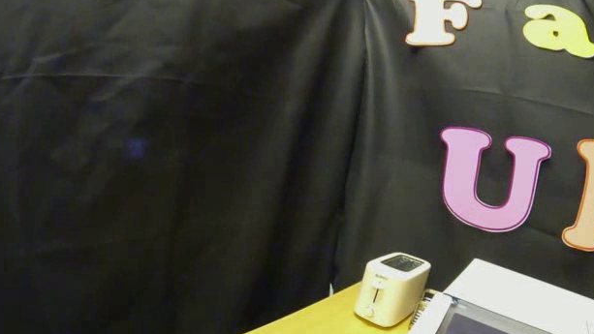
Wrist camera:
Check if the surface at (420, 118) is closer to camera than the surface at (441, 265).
No

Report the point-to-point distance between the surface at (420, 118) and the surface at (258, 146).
It comes to 0.527 metres.

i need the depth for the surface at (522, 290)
Looks like 0.405 metres.

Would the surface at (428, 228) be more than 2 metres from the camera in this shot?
No

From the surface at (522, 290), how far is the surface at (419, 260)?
Somewhere around 0.372 metres.

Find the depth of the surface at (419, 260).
Around 0.765 metres.

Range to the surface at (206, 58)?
Its depth is about 0.723 metres.

